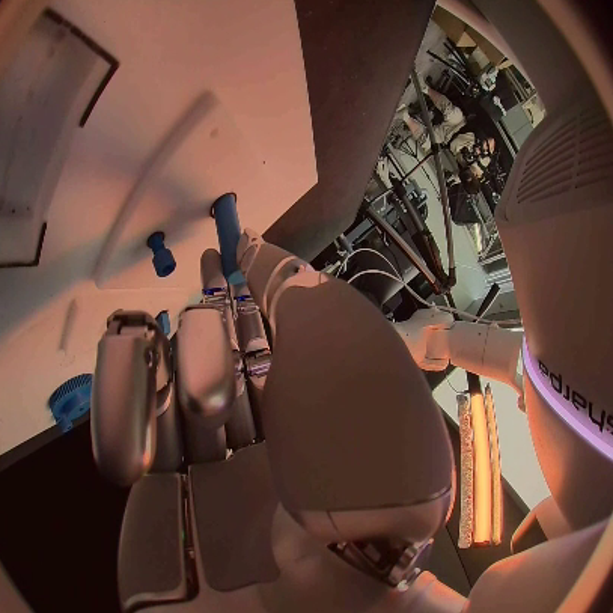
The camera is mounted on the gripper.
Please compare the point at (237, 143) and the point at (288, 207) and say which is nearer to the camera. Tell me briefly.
the point at (237, 143)

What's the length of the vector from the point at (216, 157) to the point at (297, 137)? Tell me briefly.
They're about 7.1 centimeters apart.

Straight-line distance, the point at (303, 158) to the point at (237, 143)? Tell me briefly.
About 8.3 centimeters.

